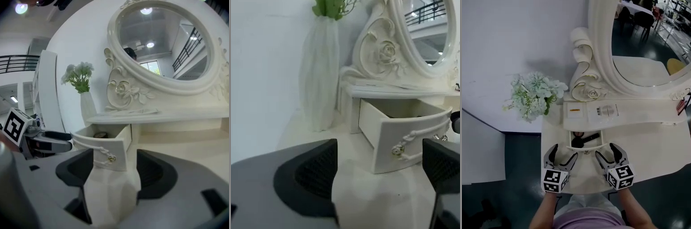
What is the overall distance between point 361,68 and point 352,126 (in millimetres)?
153

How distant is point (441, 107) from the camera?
0.463ft

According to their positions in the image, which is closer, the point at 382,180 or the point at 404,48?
the point at 382,180

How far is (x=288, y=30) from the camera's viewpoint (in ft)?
0.741

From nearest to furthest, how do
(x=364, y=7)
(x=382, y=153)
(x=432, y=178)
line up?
1. (x=432, y=178)
2. (x=382, y=153)
3. (x=364, y=7)

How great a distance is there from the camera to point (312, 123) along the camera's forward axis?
204 mm

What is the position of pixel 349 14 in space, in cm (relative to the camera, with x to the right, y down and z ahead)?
(-1.0, -28.6, 22.3)

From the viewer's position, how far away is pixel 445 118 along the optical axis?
0.108 metres

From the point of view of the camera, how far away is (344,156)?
159 millimetres

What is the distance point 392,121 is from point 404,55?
0.296m

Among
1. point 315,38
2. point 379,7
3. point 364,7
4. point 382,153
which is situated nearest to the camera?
point 382,153

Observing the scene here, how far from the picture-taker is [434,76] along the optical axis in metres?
0.318

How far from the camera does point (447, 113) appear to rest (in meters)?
0.108

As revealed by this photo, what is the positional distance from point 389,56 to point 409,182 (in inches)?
11.07

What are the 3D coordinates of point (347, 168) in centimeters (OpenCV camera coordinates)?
(0.0, 7.1, 13.9)

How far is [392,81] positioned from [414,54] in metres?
0.127

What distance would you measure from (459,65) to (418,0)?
56.4cm

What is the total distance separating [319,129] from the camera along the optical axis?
211 millimetres

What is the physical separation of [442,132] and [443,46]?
0.574m

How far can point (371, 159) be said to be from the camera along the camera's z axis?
15.1 cm

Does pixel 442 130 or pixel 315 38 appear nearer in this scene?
pixel 442 130

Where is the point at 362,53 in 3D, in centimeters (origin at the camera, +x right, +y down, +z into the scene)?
(3.5, -15.5, 23.6)

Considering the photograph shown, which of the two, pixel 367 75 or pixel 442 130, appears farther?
pixel 367 75
